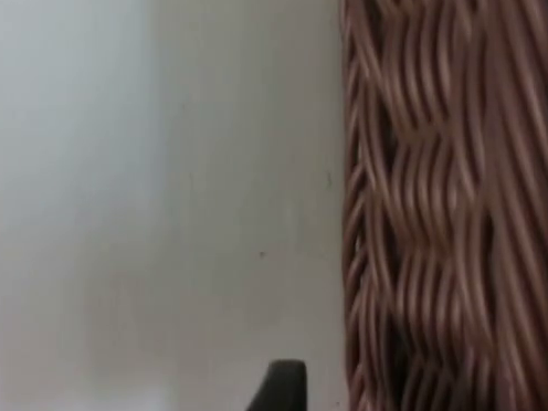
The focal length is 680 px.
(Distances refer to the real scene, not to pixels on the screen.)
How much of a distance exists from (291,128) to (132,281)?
0.051 m

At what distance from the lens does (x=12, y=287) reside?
4.99 inches

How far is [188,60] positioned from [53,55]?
2.8cm

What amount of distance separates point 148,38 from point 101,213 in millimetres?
37

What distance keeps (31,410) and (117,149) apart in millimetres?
52

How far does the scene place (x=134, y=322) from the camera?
0.139m

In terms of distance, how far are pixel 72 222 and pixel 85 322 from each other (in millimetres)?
19

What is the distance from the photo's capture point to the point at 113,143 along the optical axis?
0.137 meters

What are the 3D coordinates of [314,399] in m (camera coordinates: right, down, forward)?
(0.010, 0.047, 0.164)

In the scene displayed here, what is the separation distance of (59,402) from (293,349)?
0.178 feet

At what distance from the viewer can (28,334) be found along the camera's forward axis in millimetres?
128

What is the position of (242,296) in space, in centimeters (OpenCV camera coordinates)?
(-0.7, 2.1, 15.3)

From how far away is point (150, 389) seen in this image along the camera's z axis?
0.464ft

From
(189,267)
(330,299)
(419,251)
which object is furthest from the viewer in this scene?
(330,299)

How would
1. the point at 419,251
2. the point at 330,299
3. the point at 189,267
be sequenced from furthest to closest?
the point at 330,299 > the point at 189,267 > the point at 419,251

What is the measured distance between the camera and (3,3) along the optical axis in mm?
126

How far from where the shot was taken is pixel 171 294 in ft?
0.472

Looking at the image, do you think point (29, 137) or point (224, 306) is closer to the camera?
point (29, 137)

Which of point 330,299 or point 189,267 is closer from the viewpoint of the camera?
point 189,267

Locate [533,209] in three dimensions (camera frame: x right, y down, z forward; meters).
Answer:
(0.038, 0.001, 0.097)

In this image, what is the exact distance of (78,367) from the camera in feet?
0.437

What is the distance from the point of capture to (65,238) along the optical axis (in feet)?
0.432
